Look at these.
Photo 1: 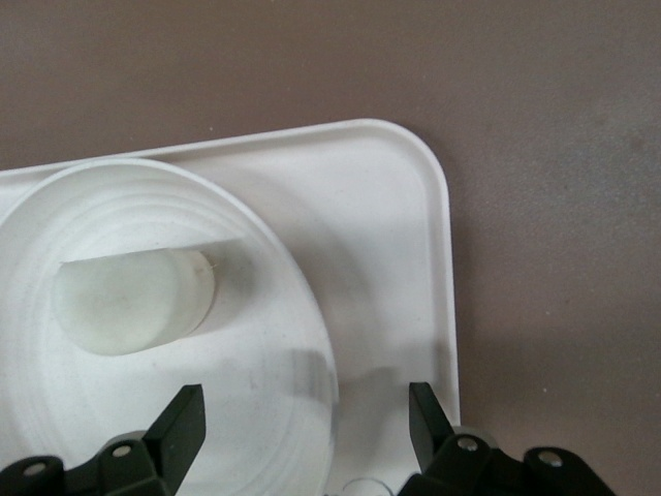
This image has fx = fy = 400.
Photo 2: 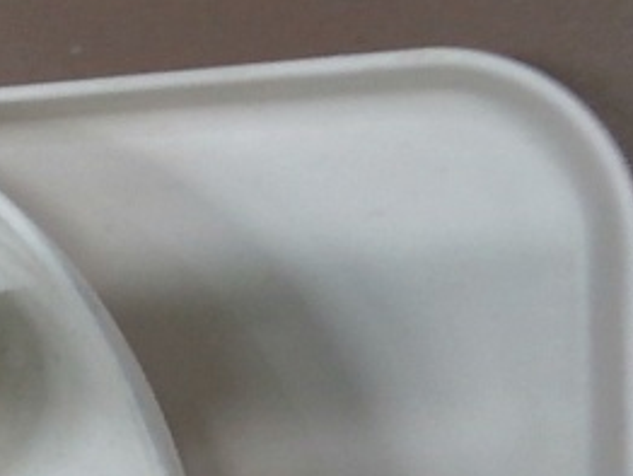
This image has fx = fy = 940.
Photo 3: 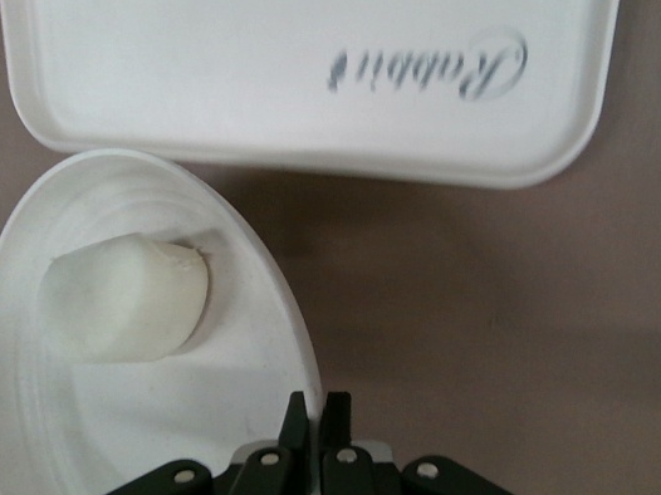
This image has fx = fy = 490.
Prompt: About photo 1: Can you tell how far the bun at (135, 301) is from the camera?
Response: 6.0 inches from the camera.

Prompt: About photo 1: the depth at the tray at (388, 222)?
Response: It's 6.7 inches away.

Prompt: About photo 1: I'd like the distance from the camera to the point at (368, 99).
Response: That's 6.8 inches.

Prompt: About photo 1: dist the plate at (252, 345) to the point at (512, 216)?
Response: Roughly 5.1 inches.

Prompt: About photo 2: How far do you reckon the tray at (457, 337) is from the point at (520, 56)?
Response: Around 2.0 inches, point to point.

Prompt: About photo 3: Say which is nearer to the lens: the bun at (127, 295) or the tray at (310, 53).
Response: The bun sits closer.

